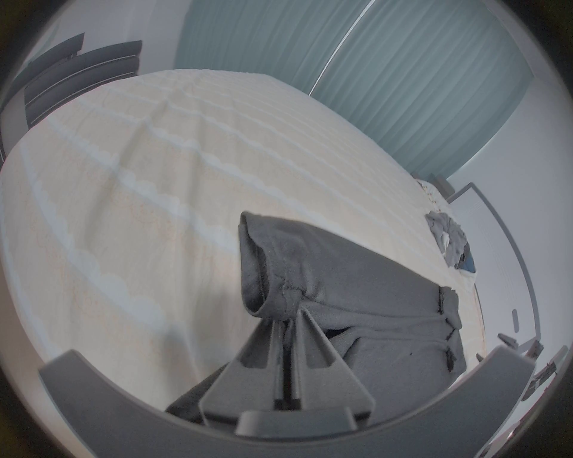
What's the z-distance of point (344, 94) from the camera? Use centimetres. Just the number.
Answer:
102.1
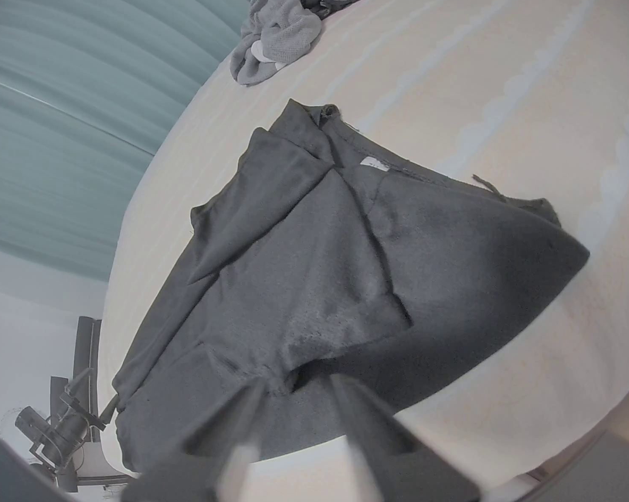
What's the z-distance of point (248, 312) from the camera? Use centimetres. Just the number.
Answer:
13.8
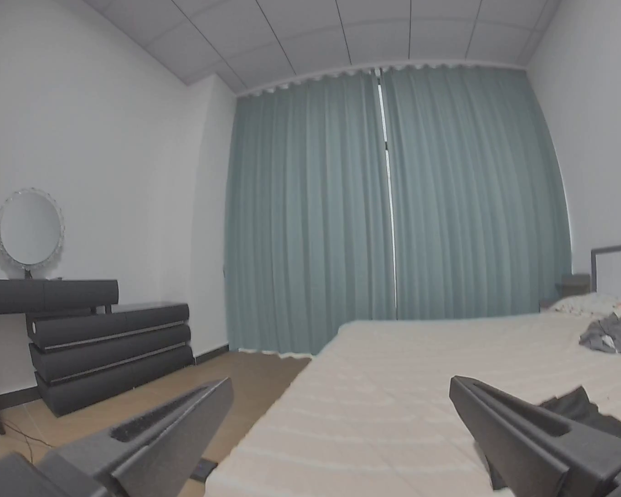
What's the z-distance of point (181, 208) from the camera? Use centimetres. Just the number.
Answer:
206.4
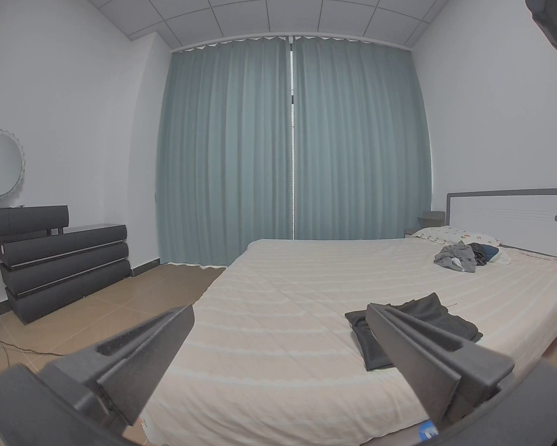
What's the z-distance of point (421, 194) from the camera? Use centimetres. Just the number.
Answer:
188.0
